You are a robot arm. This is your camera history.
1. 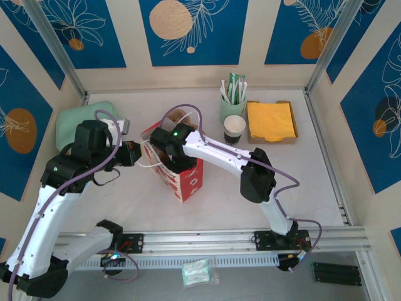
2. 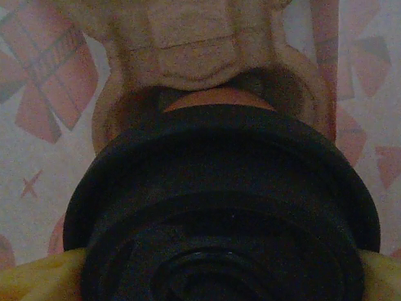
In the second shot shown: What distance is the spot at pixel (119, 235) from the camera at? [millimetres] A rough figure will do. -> I'd estimate 71 millimetres.
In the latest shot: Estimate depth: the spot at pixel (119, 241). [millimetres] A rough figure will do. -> Roughly 72 millimetres.
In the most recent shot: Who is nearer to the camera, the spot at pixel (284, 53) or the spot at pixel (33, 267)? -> The spot at pixel (33, 267) sits closer.
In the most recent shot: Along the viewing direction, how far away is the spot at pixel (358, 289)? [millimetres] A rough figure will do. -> About 75 millimetres from the camera.
